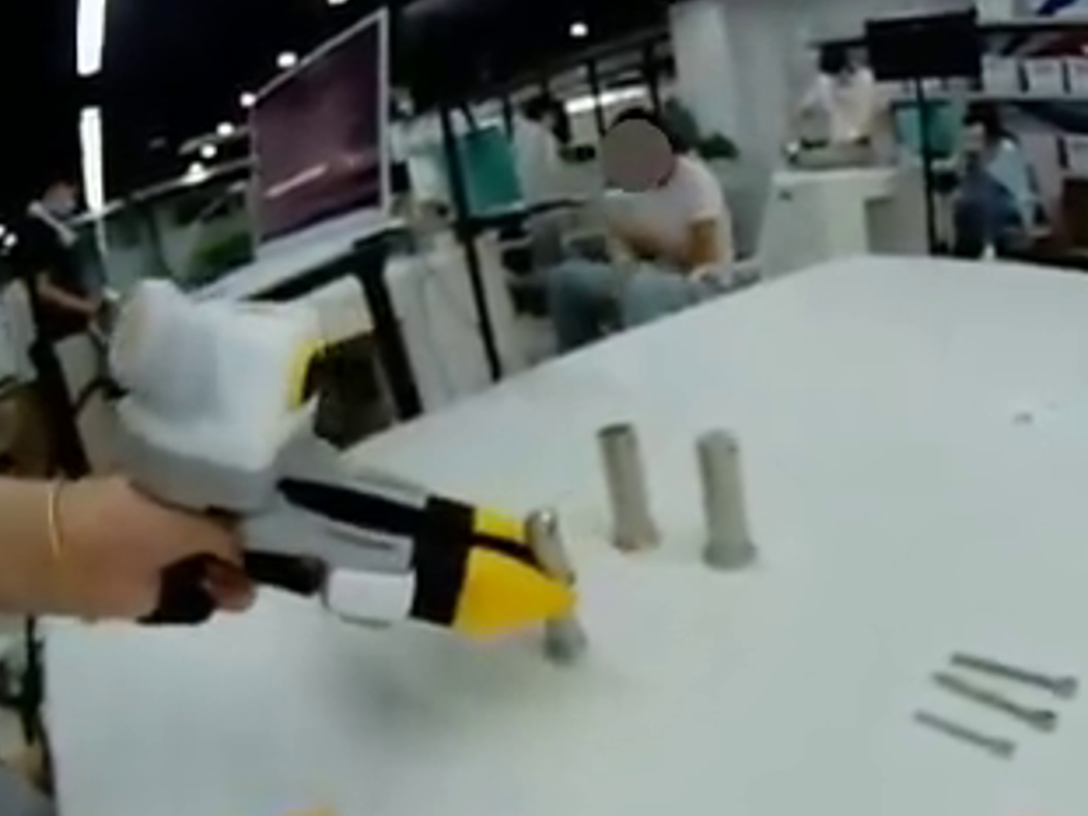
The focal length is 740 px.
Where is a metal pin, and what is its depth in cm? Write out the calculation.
Pixel: (729, 548)
Opposite edges: (721, 431), (730, 568)
Size in pixels = sqrt((730 - 721)^2 + (568 - 431)^2) = 137 px
Real size ≈ 6.8 cm
Distance = focal length * real size / size in pixels = 740 * 6.8 / 137 = 36.7 cm
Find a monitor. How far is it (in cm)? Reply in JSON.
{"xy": [316, 124], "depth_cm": 72.5}
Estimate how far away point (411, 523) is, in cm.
28.8
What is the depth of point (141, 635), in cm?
38.3
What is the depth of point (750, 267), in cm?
239.9
